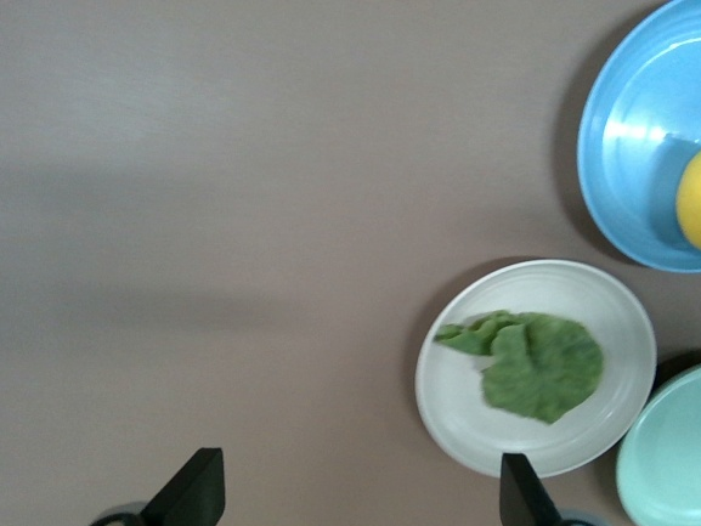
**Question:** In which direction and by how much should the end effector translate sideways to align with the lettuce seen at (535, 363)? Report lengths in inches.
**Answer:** right by 5.1 in

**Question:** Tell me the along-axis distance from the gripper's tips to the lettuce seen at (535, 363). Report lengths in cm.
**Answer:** approx. 23.2 cm

